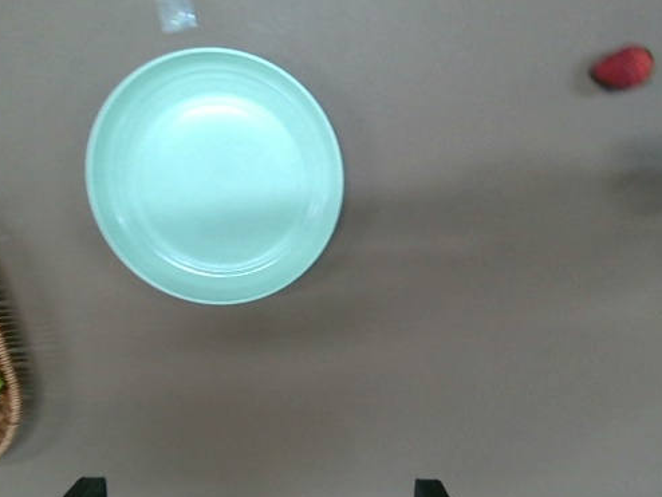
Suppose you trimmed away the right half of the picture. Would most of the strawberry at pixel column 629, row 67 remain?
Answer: no
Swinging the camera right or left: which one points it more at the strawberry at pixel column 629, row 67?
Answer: right
